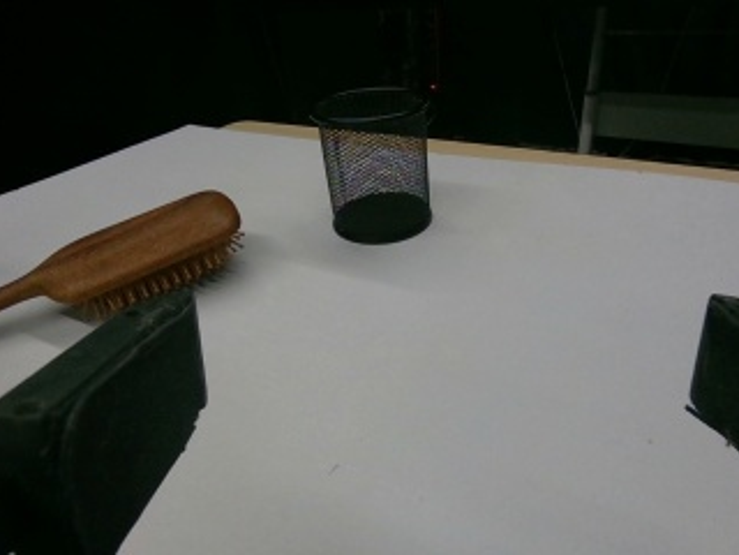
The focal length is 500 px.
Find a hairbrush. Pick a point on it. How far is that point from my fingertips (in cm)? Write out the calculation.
Where the fingertips would meet: at (440, 306), depth ≈ 11.2 cm
Hairbrush: at (102, 264), depth ≈ 31.5 cm
Forward = object depth − fingertip depth = 31.5 − 11.2 = 20.3 cm
Right of the fingertips ≈ -19.7 cm
Down from the fingertips ≈ -1.4 cm
Distance = √(forward² + right² + down²) = √(20.3² + (-19.7)² + (-1.4)²) = 28.3 cm
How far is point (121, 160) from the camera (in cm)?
60.6
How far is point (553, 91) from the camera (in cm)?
172.5
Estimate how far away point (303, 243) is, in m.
0.400
